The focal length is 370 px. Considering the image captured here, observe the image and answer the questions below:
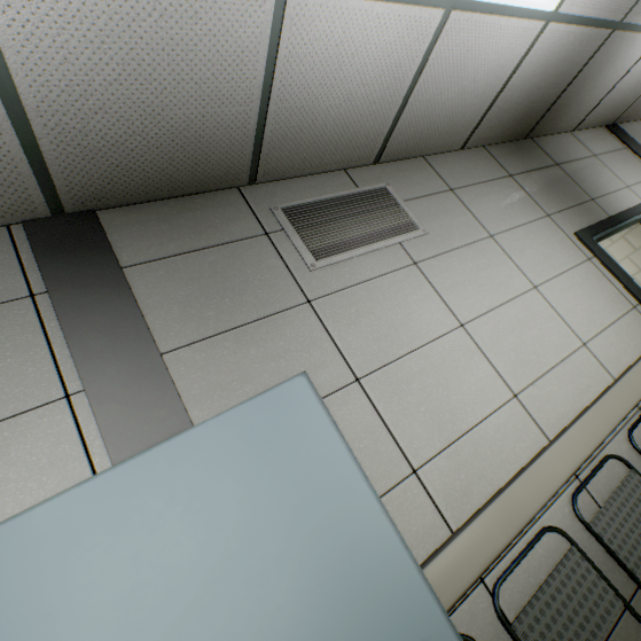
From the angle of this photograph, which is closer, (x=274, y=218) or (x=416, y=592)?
(x=416, y=592)

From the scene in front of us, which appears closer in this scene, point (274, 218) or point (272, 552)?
point (272, 552)

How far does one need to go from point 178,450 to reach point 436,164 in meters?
2.83

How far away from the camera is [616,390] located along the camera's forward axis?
7.30 ft

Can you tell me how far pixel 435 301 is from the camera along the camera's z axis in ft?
7.30

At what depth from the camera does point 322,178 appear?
2.49 meters

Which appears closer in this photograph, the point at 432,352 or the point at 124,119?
the point at 124,119

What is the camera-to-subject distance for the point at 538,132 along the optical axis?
3.71 m

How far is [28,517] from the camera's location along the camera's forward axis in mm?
1097

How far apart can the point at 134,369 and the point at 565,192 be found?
3.86 m

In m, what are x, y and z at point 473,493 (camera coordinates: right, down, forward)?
(0.71, 0.80, 1.68)

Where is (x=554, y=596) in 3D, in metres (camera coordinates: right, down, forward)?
(0.96, 1.13, 1.47)

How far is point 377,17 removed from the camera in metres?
1.76

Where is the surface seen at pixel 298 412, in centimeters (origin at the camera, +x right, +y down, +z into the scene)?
(-8, 36, 141)

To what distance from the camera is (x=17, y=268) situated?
1602 millimetres

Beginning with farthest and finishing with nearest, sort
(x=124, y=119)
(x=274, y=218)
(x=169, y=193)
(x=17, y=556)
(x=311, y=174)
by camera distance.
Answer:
1. (x=311, y=174)
2. (x=274, y=218)
3. (x=169, y=193)
4. (x=124, y=119)
5. (x=17, y=556)

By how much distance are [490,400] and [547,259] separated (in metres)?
1.46

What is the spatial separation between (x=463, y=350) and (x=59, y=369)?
6.42 feet

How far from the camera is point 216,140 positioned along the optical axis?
73.3 inches

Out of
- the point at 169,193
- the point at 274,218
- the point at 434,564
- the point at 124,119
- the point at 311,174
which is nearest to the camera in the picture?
the point at 434,564

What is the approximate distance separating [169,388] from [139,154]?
1.08 m

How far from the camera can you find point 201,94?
1.63 metres

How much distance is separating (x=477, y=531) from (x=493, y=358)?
3.14 ft
